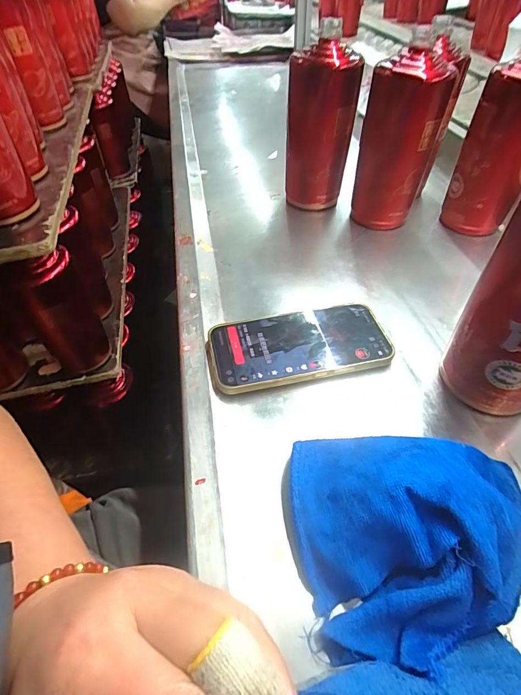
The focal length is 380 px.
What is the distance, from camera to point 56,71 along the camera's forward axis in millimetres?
554

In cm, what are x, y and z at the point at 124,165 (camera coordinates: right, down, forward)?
(-34.1, -45.7, 95.6)

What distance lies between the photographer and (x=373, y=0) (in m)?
1.218

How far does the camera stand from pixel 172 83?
3.396 feet

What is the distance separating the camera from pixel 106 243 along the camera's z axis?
27.69 inches

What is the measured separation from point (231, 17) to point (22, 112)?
67.8cm

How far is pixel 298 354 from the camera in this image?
333 millimetres

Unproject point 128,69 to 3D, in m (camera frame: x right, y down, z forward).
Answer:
(-0.384, -0.813, 1.113)

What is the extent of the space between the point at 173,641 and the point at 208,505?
0.120 metres

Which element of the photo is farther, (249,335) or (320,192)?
(320,192)

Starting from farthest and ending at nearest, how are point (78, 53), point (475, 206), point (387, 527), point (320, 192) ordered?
point (78, 53) > point (320, 192) > point (475, 206) > point (387, 527)

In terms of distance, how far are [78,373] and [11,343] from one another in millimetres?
100

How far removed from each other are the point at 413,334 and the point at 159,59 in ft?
4.177

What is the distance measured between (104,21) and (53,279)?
984mm

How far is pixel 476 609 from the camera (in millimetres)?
187

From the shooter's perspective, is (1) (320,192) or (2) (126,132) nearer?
(1) (320,192)

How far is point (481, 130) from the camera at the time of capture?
40.5cm

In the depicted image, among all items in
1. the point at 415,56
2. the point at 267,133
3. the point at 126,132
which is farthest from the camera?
the point at 267,133

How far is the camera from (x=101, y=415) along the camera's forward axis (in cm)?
67.1

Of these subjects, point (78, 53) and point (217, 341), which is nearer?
point (217, 341)

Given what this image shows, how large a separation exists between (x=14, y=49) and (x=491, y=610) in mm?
713

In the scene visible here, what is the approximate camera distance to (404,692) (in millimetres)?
168

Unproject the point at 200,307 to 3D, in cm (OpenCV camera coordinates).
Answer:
(-6.1, -4.0, 38.6)
